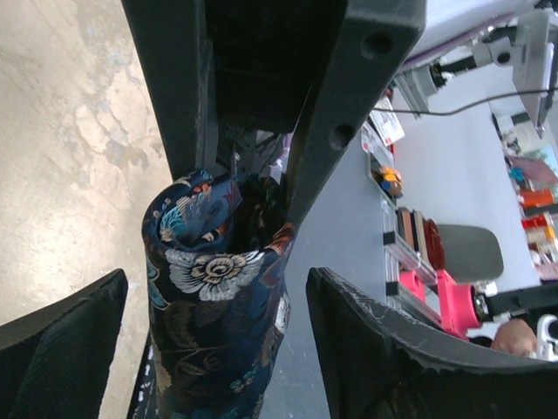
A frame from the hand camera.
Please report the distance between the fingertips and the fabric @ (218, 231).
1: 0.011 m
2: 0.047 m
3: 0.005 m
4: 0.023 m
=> 4
